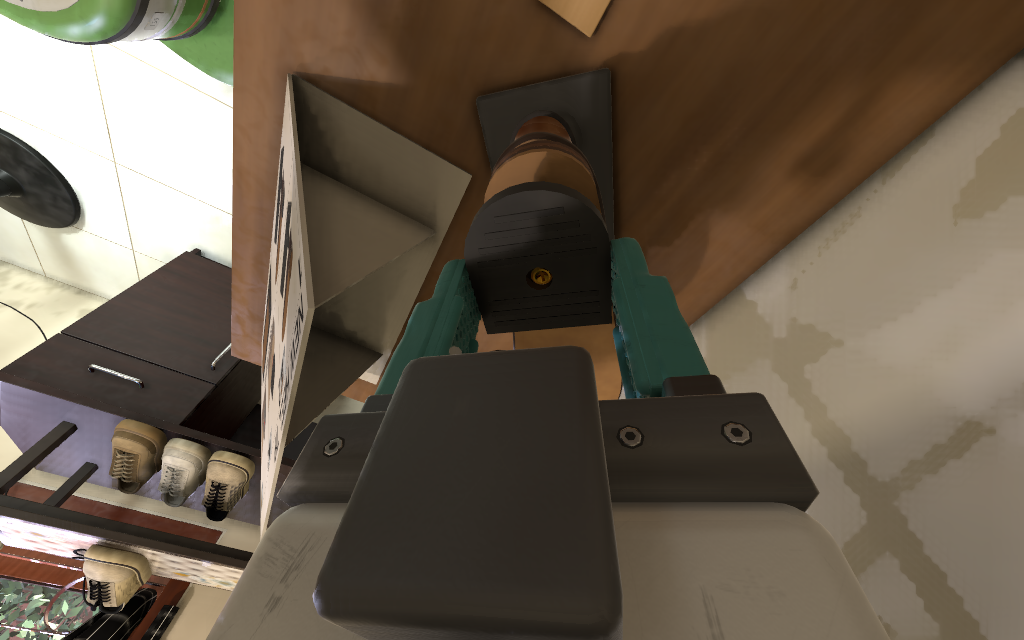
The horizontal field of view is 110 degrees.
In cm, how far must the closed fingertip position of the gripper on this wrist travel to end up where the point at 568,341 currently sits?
12.0

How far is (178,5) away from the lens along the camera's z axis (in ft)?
2.13

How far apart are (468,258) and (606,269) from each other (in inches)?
2.20

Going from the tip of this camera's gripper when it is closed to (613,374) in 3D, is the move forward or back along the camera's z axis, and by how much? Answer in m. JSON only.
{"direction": "forward", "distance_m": 0.130}

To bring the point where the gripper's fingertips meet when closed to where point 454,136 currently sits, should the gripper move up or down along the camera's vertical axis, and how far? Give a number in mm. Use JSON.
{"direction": "up", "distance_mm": 170}

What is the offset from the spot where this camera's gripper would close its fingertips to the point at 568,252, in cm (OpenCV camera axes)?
(0.9, -0.7, -1.7)

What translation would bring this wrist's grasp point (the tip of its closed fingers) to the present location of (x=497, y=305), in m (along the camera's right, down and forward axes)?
(-0.019, 0.012, 0.003)

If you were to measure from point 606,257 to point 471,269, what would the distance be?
0.06 metres

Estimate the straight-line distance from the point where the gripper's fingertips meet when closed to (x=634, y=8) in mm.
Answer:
289

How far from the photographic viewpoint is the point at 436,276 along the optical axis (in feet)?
1.58

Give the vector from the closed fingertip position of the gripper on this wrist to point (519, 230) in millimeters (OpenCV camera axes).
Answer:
(-10, -15, -21)

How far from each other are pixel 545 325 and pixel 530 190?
6.3 centimetres

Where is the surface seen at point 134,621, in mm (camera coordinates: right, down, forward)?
(-1194, 954, 1135)

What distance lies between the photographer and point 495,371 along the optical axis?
0.179 ft

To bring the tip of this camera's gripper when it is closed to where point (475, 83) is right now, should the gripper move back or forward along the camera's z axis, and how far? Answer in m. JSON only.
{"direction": "forward", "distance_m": 0.181}

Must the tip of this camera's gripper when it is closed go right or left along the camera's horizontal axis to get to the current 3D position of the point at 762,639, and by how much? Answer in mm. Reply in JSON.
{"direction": "right", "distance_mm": 17}

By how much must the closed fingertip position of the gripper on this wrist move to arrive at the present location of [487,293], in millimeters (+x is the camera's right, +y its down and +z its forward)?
(-23, 7, 0)

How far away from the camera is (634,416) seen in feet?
0.23

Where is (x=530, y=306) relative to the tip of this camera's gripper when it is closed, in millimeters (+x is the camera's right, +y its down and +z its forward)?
(-4, 13, 2)

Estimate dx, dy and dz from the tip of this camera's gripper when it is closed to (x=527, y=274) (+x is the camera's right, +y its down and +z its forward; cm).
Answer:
(-0.6, -0.1, -0.3)
